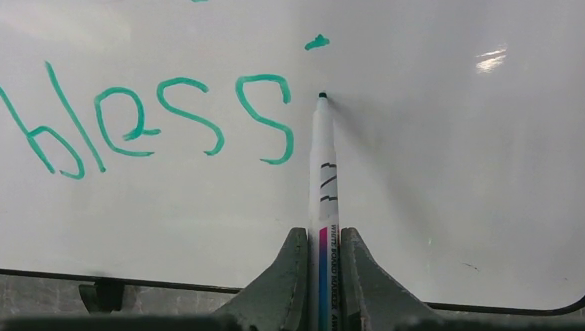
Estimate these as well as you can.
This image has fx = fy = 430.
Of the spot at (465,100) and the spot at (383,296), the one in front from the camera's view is the spot at (383,296).
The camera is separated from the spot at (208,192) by 0.24 m.
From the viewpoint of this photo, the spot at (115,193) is 0.25 m away.
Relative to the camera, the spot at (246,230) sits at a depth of 0.25 m.
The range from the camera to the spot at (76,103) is 0.22 m.
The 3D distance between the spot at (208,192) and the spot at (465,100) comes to 0.14 m.
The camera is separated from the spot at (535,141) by 0.17 m.
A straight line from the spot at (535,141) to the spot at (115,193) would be 0.22 m long.
